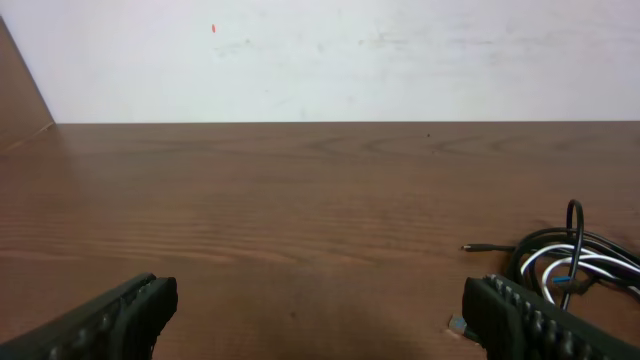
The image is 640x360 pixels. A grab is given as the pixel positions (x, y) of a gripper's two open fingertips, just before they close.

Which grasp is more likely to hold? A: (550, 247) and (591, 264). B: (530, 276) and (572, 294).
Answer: A

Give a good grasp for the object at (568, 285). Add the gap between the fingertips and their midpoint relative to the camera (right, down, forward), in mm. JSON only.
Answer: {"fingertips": [[551, 240], [586, 252]], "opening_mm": 28, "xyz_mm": [236, 63, 308]}

